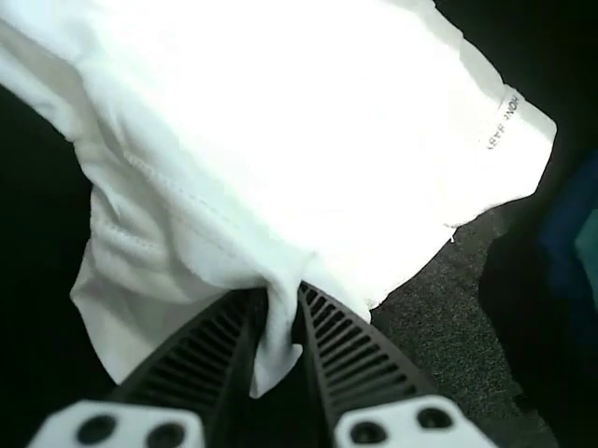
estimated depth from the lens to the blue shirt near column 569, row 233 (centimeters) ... 19.6
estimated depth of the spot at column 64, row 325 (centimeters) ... 17.1
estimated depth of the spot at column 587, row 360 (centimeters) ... 19.6
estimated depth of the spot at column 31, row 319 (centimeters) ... 16.8
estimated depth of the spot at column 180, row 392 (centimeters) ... 8.4
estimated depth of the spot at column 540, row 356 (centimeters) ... 21.8
